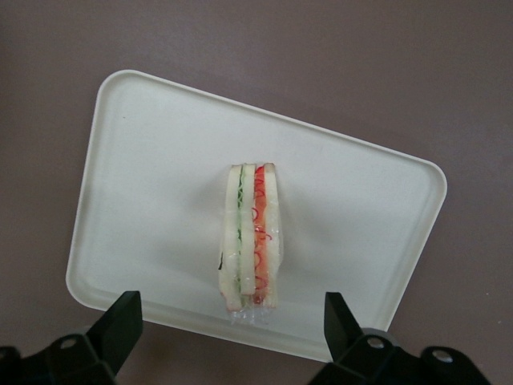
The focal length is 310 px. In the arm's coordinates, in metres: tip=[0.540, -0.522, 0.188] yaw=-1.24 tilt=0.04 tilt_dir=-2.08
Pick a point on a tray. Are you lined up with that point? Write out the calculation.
Tray: pixel (361, 202)
Spot straight below the gripper: (240, 228)
Error right in the image: about 0.133 m
Error up in the image: about 0.007 m
Image right, in the arm's axes = (cos(yaw), sin(yaw)) = (cos(-1.24), sin(-1.24)) = (0.325, -0.946)
Image up, in the arm's axes = (-sin(yaw), cos(yaw)) = (0.946, 0.325)
Move = error right * image right + error up * image up = 0.133 * (0.325, -0.946) + 0.007 * (0.946, 0.325) = (0.050, -0.124) m
Target = tip + move = (0.540, -0.522) + (0.050, -0.124) = (0.590, -0.646) m
Distance to move = sqrt(0.050^2 + (-0.124)^2) = 0.134 m
Lined up (within 0.02 m)? 0.134 >= 0.02, so no
